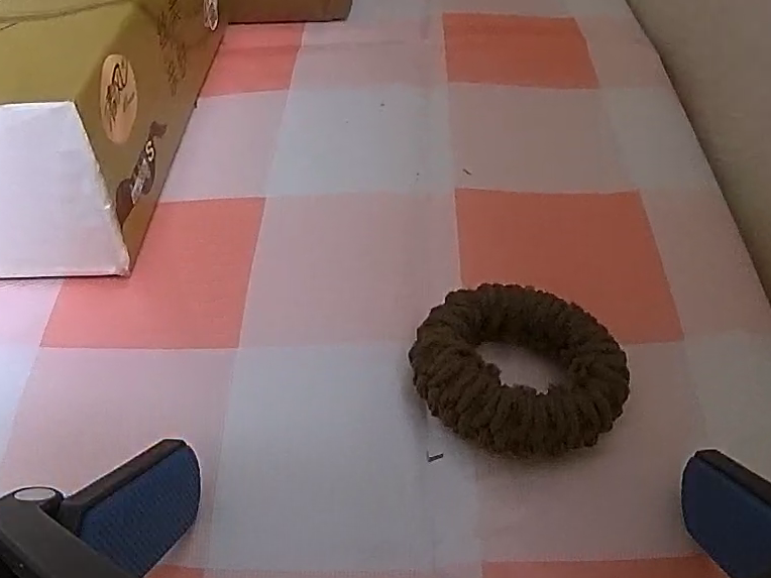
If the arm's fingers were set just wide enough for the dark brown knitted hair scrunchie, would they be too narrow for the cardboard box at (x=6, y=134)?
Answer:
Yes.
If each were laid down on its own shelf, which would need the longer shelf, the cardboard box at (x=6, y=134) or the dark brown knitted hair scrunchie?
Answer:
The cardboard box.
